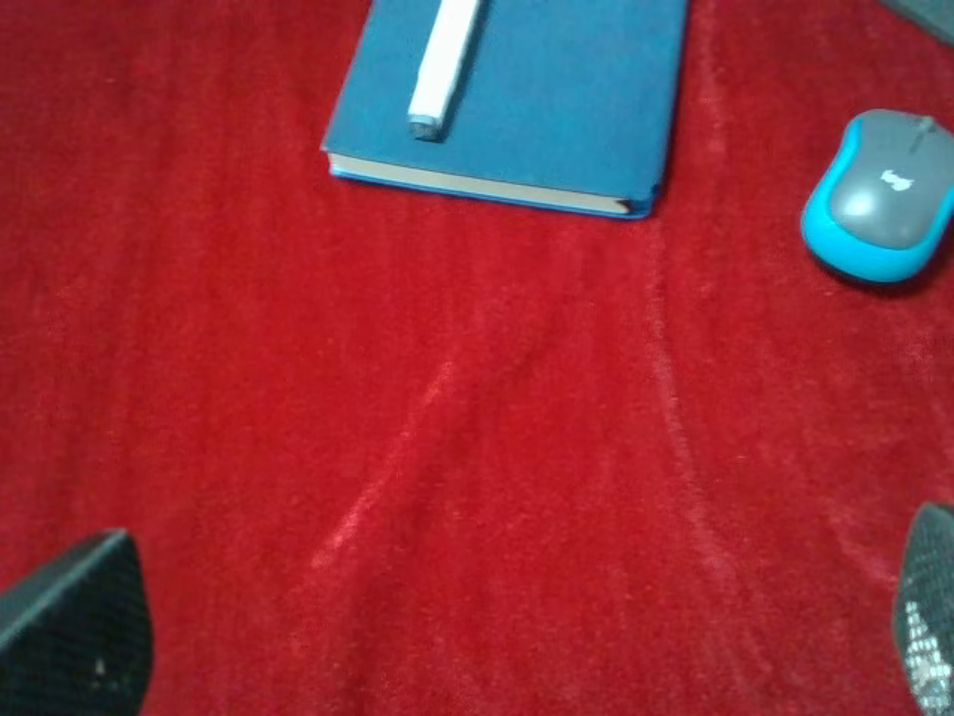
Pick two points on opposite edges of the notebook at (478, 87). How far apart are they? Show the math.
Physical span ≈ 15.7 cm
Opposite edges: (349, 71), (672, 111)
Apparent span = √((672 - 349)² + (111 - 71)²) = 325 px
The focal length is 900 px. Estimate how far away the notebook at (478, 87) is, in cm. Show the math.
Distance from the camera = focal length × physical span / apparent span = 900 × 15.7 / 325 = 43.5 cm
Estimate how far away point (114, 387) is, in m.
0.39
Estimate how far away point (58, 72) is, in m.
0.48
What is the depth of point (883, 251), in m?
0.38
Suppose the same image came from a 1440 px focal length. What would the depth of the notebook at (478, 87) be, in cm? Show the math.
Distance from the camera = focal length × physical span / apparent span = 1440 × 15.7 / 325 = 69.6 cm
